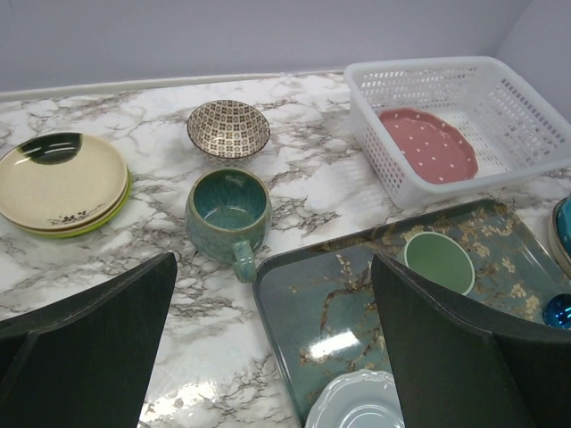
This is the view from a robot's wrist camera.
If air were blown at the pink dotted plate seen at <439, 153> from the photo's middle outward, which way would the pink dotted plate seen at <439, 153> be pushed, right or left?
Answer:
right
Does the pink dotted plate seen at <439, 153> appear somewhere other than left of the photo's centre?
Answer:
yes
